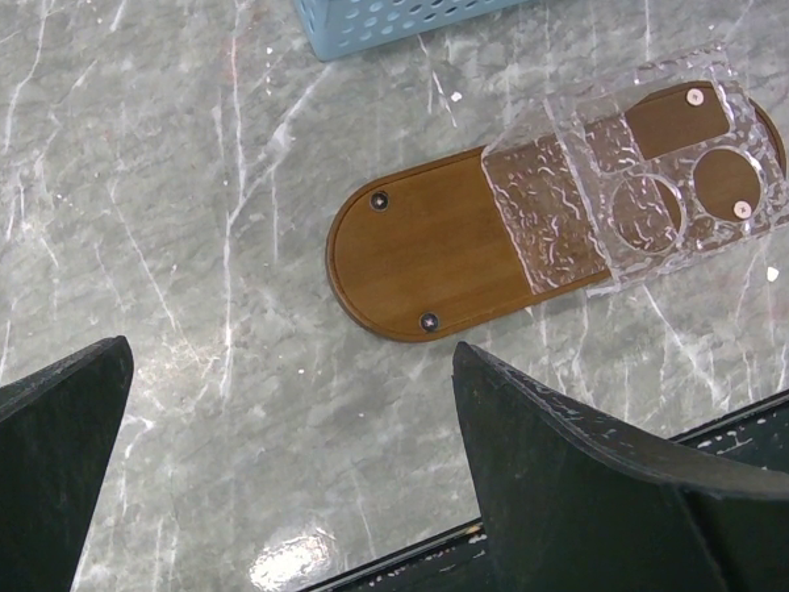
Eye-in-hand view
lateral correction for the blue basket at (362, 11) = Right
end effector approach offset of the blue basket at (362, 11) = 0.245 metres
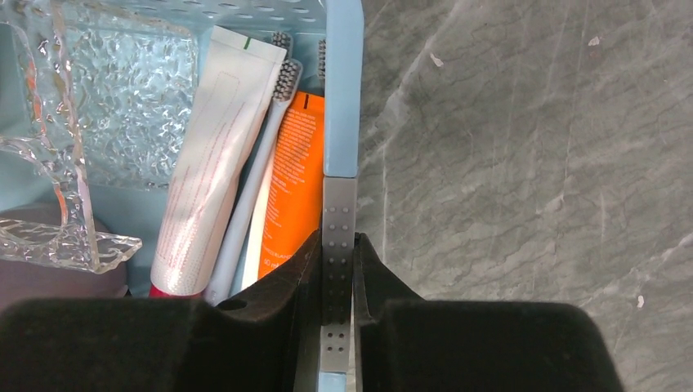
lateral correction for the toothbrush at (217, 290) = Left
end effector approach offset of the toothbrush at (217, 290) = 0.008 metres
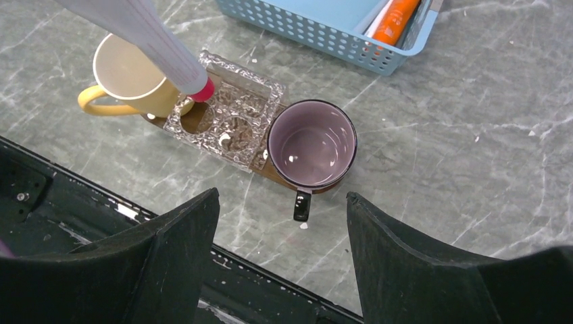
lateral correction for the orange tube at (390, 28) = Right
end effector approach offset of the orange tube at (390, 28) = 0.306 metres
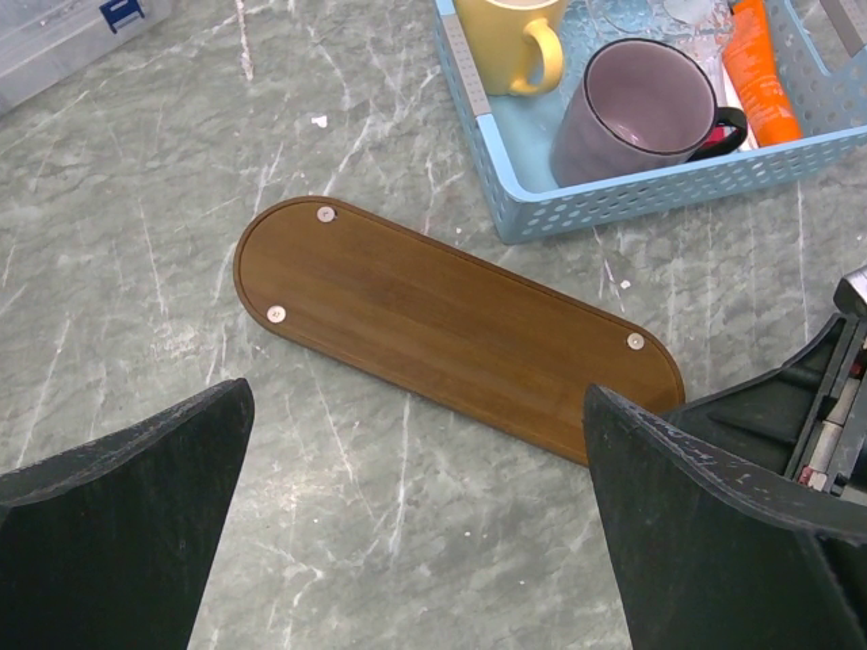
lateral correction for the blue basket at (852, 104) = Right
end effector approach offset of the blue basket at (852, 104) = 0.315 metres
